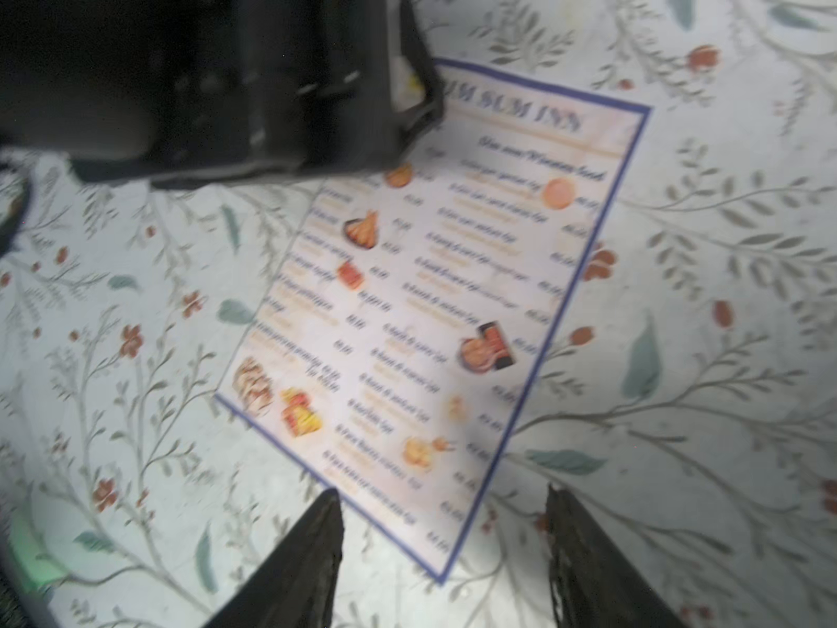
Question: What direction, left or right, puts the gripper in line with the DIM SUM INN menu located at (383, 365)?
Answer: Left.

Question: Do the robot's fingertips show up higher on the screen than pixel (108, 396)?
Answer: No.

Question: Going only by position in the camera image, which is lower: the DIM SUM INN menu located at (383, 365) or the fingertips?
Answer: The fingertips.

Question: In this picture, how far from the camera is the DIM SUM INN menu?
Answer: Approximately 16.0cm.

